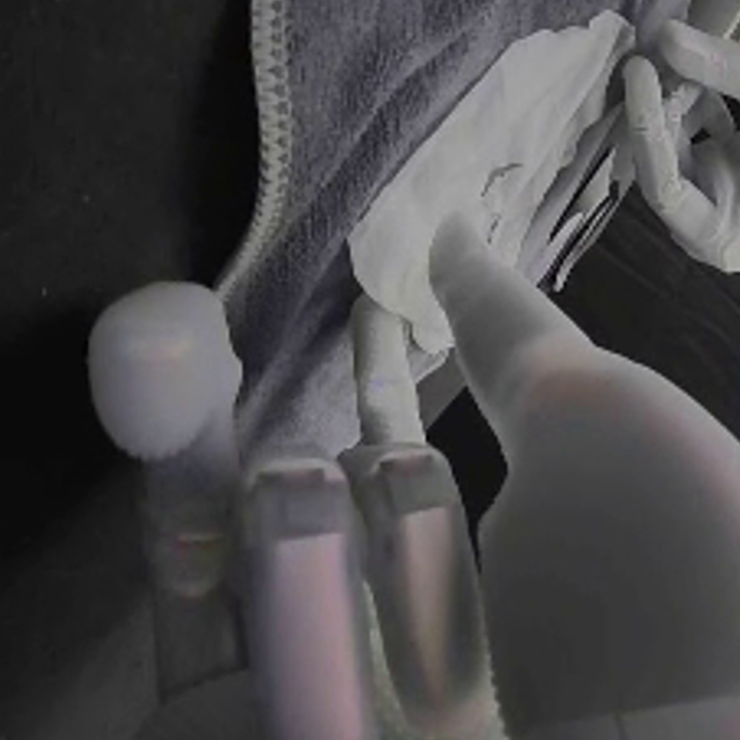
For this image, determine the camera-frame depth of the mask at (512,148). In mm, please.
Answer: 162mm.
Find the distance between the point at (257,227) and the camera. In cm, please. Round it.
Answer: 8cm.
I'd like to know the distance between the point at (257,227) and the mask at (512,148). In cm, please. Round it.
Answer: 12cm.
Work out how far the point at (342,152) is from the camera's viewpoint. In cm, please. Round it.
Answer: 9cm.
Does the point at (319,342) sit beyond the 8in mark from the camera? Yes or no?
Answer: No.
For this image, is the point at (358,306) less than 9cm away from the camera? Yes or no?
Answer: No.
